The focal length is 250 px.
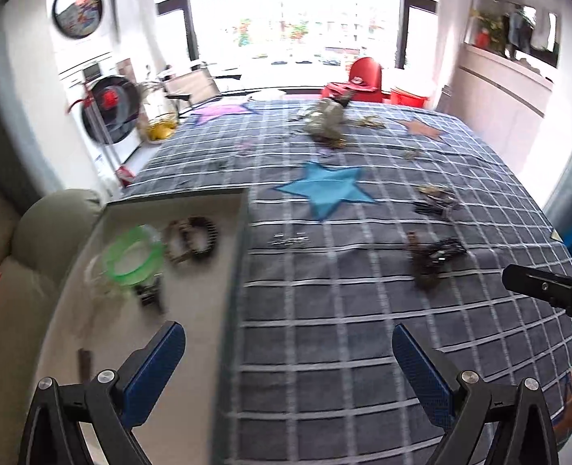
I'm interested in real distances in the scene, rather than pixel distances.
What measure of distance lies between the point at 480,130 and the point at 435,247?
190.1cm

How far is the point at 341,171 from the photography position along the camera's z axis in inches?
13.78

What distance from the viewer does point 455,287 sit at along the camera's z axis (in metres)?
0.21

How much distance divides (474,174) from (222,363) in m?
0.48

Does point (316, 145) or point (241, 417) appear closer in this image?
point (241, 417)

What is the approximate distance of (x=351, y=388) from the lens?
160 millimetres

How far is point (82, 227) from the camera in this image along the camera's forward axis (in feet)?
1.41

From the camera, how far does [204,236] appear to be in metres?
0.27

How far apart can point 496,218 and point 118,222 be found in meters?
0.54

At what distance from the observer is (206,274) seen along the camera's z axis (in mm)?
235

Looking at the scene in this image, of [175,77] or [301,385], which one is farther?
[175,77]

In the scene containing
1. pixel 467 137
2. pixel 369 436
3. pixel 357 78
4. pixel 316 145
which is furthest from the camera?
pixel 357 78

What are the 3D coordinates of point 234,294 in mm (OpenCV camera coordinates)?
(-43, 51, 200)

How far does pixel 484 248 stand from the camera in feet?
0.80

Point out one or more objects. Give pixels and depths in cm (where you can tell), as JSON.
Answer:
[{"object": "blue star", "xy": [326, 189], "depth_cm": 32.2}, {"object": "tray", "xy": [82, 258], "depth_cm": 23.2}, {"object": "small silvery clip", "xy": [290, 240], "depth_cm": 26.4}, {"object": "dark barrette", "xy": [85, 362], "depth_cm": 16.2}, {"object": "green bangle", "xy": [133, 254]}]

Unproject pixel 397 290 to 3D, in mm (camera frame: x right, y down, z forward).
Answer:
(106, 53, 217)

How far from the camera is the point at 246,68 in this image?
182.5 centimetres

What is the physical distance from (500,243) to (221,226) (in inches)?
14.24
